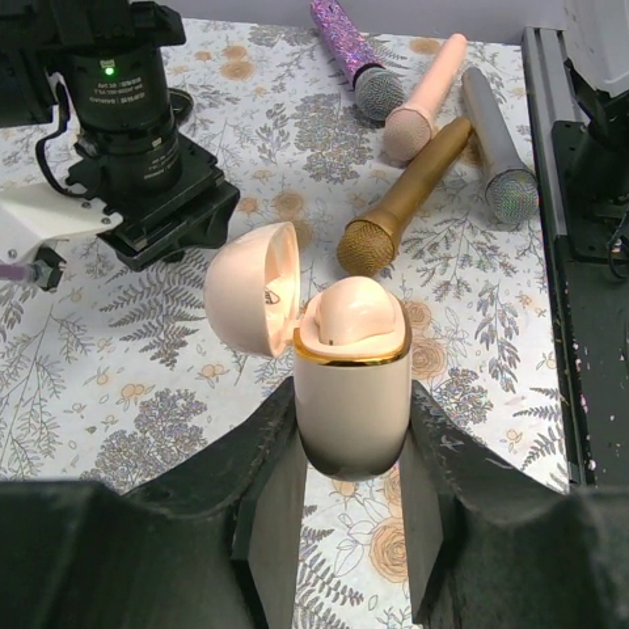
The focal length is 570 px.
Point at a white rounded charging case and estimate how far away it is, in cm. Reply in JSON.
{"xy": [347, 337], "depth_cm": 10.0}
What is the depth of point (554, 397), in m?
0.428
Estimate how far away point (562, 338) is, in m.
0.465
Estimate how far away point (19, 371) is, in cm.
42.8
